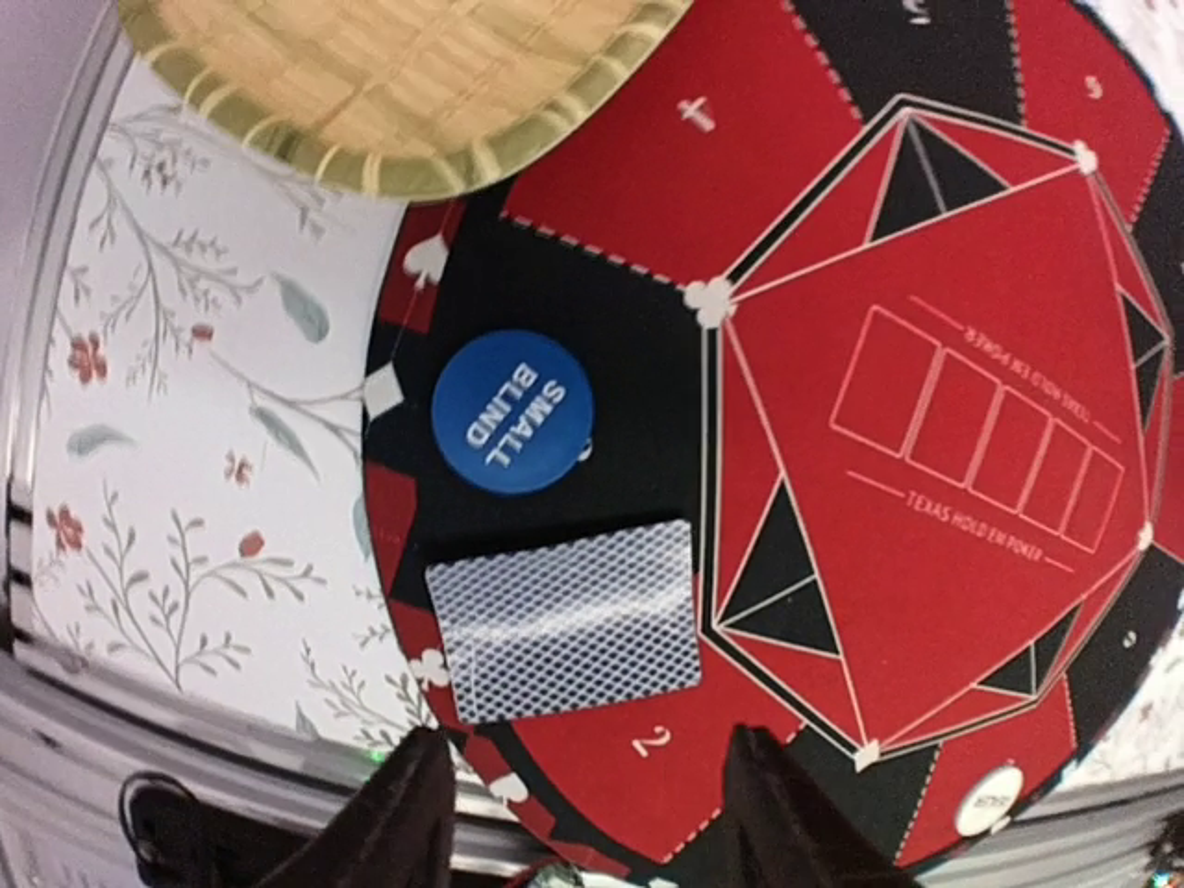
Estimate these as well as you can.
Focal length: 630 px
the blue disc width, estimated (centimetres) = 5
the blue disc distance to camera (centimetres) = 18
